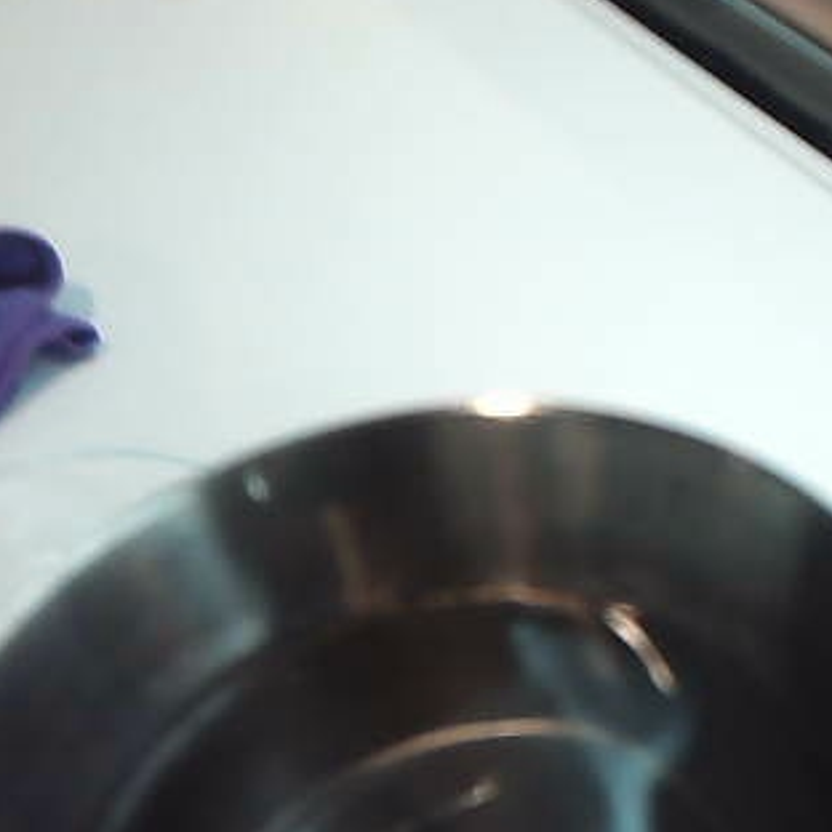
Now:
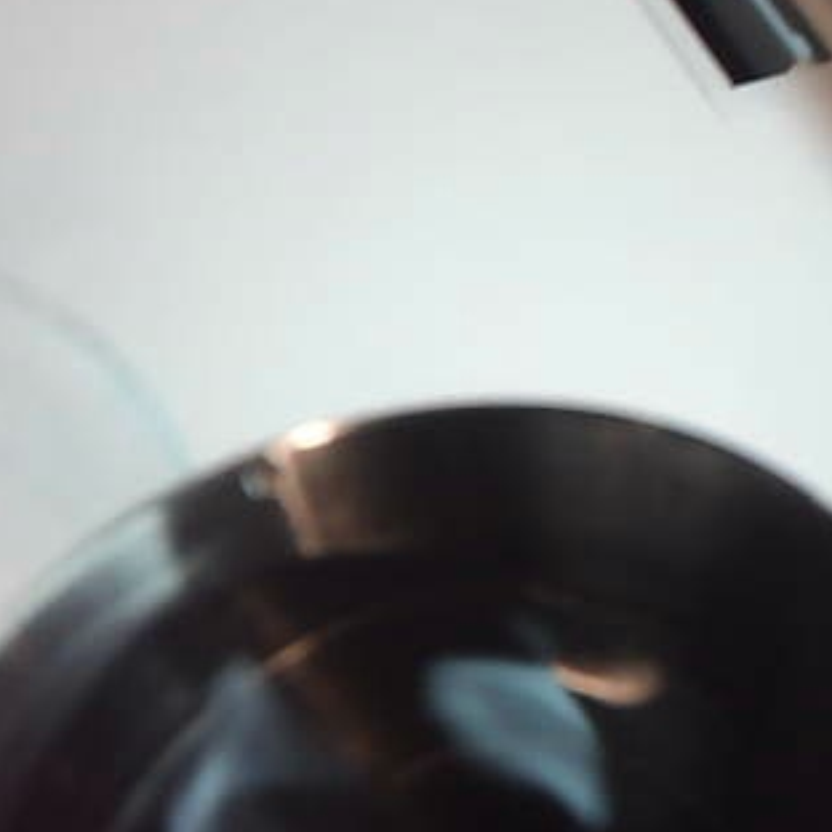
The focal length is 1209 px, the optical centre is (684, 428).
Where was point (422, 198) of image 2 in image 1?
[610, 367]
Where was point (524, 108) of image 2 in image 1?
[682, 266]
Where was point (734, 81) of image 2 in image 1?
out of view
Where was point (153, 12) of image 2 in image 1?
[370, 285]
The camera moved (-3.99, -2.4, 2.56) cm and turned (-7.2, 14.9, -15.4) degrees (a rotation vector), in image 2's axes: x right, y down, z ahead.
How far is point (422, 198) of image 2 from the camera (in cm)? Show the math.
Same point in image 1: (610, 367)
Lens distortion: small
Without the rotation = (610, 367) rotated by (7.2, -14.9, 15.4) degrees = (324, 144)
Parallax in x = 324 - 422 = -98 px
Pixels from centre = 324 - 684 = -360 px
Depth = (focal length * move right - pixels from centre * move ahead) / parallax = (1209 * (-3.99) - (-360) * 2.56) / (-98) = (-4823.91 - (-921.6)) / (-98) = -3902.31 / (-98) = 39.8 cm
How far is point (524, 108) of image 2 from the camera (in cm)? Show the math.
Same point in image 1: (682, 266)
Lens distortion: small
Without the rotation = (682, 266) rotated by (7.2, -14.9, 15.4) degrees = (427, 63)
Parallax in x = 427 - 524 = -97 px
Pixels from centre = 427 - 684 = -257 px
Depth = (focal length * move right - pixels from centre * move ahead) / parallax = (1209 * (-3.99) - (-257) * 2.56) / (-97) = (-4823.91 - (-657.92)) / (-97) = -4165.99 / (-97) = 42.9 cm
